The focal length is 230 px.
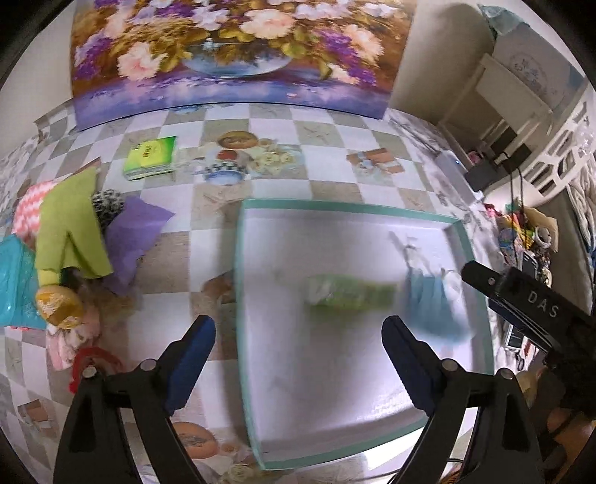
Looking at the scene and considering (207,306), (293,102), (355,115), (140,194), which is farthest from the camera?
(355,115)

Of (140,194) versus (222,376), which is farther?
(140,194)

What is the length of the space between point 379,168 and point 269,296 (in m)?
0.246

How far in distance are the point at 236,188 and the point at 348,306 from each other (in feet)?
0.565

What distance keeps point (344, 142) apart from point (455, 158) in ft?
0.815

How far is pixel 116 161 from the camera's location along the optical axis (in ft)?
0.723

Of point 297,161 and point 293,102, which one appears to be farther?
point 293,102

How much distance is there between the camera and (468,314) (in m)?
0.240

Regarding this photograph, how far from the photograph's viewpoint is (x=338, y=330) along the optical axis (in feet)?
0.659

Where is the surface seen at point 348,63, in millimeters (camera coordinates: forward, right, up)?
(275, 86, 322)

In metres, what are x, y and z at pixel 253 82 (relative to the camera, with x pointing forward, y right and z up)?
(0.282, -0.068, 0.276)

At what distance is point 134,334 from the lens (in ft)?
0.526

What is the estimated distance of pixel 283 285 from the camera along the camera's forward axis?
0.207 m

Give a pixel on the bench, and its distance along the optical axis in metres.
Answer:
[178,261], 0.196 metres

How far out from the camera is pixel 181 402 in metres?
0.064

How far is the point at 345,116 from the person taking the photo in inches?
13.49

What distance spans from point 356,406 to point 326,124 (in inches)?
14.82

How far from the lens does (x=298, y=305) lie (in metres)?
0.203
